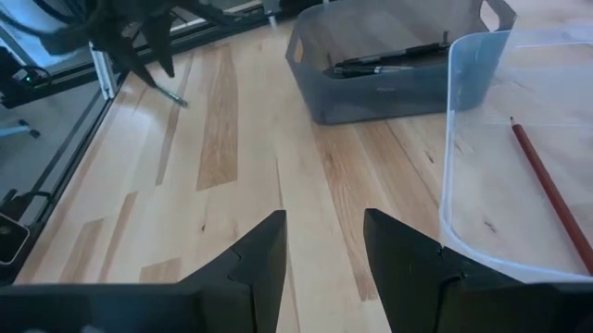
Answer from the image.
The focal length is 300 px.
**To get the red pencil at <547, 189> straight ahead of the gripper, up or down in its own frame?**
Down.

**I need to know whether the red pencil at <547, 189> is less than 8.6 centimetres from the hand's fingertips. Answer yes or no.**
No.

